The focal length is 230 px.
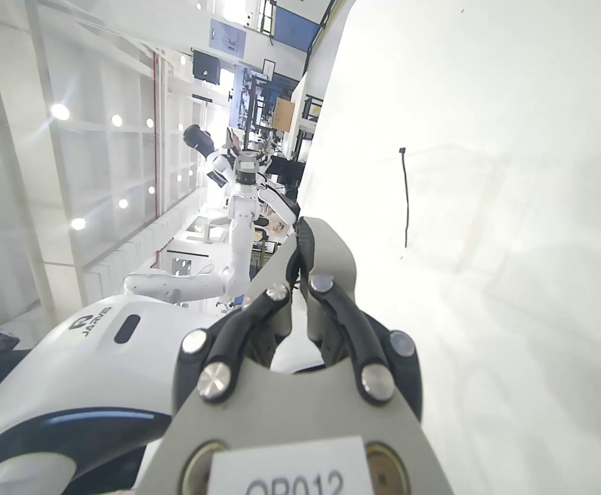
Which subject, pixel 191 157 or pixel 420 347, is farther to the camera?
pixel 191 157

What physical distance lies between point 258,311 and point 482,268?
16.1cm

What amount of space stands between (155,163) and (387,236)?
696.3 centimetres

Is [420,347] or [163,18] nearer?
[420,347]

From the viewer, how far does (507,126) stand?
15.4 cm

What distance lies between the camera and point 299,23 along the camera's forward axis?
3.378 m

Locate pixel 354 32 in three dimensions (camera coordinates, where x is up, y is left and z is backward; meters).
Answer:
(0.487, -0.118, -0.505)

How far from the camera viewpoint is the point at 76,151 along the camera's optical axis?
3.893 metres

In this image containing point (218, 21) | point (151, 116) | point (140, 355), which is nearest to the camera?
point (140, 355)

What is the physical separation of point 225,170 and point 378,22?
153.0cm

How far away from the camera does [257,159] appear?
2.037 ft

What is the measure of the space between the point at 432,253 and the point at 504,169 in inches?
3.19

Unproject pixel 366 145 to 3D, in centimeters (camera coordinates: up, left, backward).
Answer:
(15.6, -10.8, -36.5)

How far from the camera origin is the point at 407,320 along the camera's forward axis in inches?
8.12

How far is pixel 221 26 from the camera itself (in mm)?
3739

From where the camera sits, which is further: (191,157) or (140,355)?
(191,157)

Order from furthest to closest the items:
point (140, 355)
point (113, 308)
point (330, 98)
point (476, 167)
point (330, 98) → point (113, 308) → point (140, 355) → point (476, 167)

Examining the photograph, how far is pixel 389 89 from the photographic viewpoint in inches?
12.63

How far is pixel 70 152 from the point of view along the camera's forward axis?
380.1cm

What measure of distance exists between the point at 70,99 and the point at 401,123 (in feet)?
19.265

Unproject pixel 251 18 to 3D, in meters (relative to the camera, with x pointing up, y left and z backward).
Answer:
(4.219, 1.035, -4.074)

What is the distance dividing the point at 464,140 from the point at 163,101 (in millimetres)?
6852

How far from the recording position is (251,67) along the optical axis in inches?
161.57
